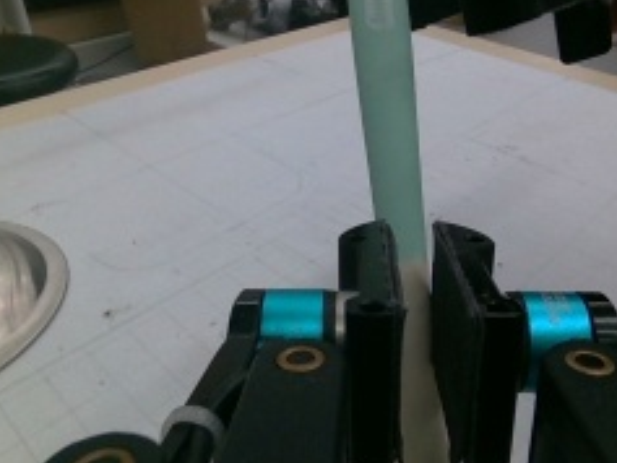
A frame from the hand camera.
The spot at (6, 63) is further than the spot at (74, 154) by how much?
A) 29.4 inches B) 62.0 inches C) 130.7 inches D) 275.7 inches

A

The spot at (344, 84) is further than the spot at (391, 71) by how much?
A) 15.7 inches B) 4.8 inches C) 8.6 inches

A

The spot at (206, 217) is further than the spot at (115, 417) by how much?
A) 2.3 inches B) 18.1 inches C) 4.6 inches D) 9.2 inches

C

